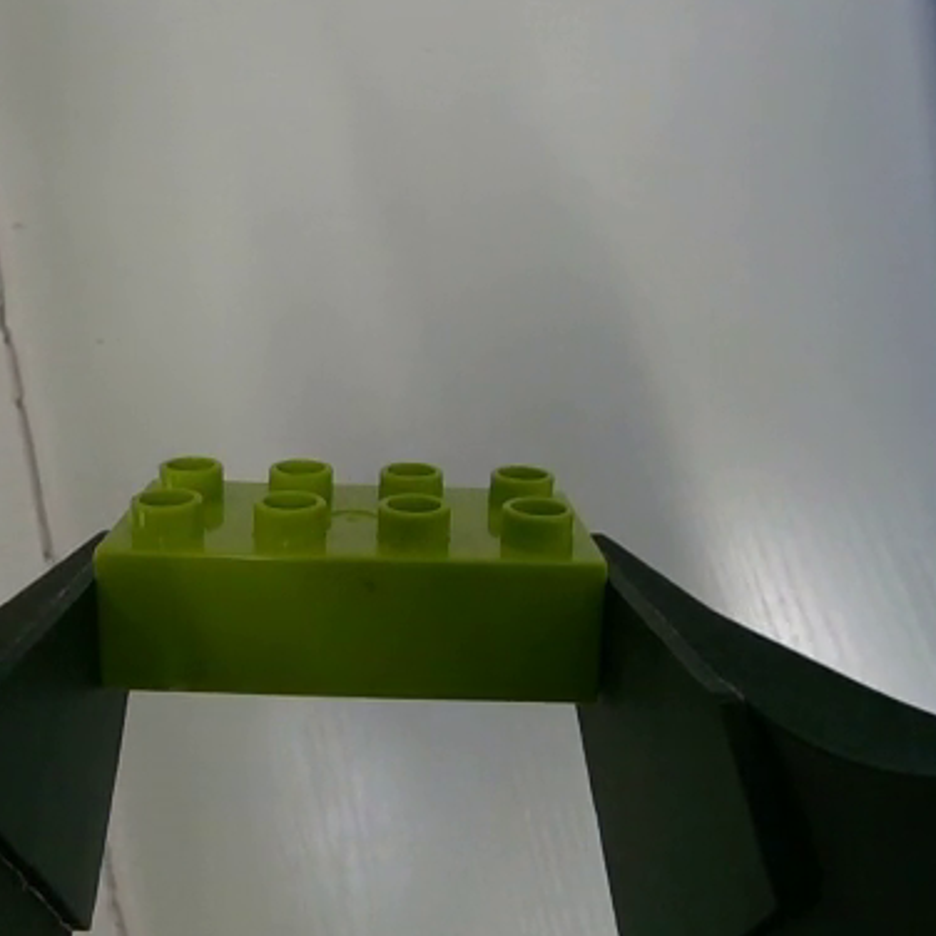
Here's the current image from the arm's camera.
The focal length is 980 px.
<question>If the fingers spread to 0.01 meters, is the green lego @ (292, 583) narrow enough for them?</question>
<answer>no</answer>
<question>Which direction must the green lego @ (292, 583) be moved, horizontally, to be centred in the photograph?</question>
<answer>right</answer>
